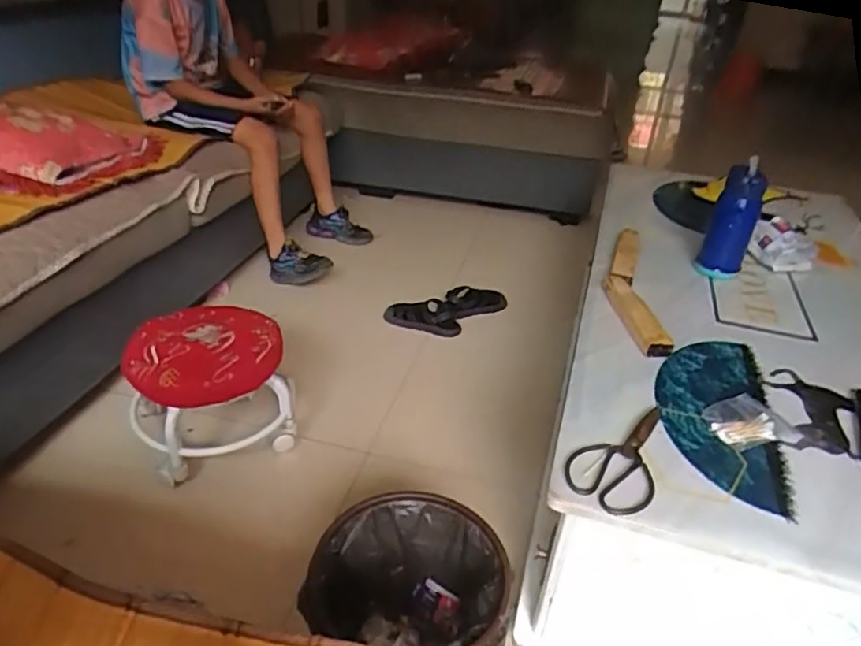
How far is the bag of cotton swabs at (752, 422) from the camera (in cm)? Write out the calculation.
Endpoints: (701, 414), (803, 438)
True size ≈ 13.7 cm
Size in pixels = sqrt((803 - 701)^2 + (438 - 414)^2) = 105 px
Focal length ≈ 600 px
Depth = focal length * true size / size in pixels = 600 * 13.7 / 105 = 78.3 cm
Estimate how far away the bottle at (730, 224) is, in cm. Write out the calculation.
Endpoints: (758, 156), (712, 278)
True size ≈ 23.8 cm
Size in pixels = sqrt((758 - 712)^2 + (278 - 156)^2) = 130 px
Depth = focal length * true size / size in pixels = 600 * 23.8 / 130 = 109.8 cm
